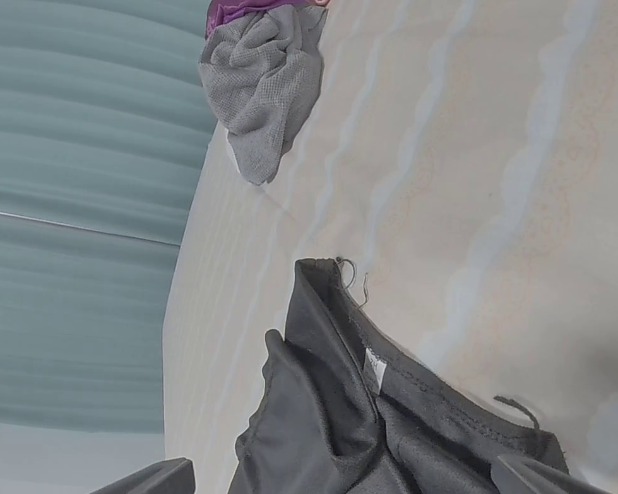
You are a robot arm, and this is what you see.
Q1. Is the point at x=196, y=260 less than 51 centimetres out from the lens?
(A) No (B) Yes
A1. A

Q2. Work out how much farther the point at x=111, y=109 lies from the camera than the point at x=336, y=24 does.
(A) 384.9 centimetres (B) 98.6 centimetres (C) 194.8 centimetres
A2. B

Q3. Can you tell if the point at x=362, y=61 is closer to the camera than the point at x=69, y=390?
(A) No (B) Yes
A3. B

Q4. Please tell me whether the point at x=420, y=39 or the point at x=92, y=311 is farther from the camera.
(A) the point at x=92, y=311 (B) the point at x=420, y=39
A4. A

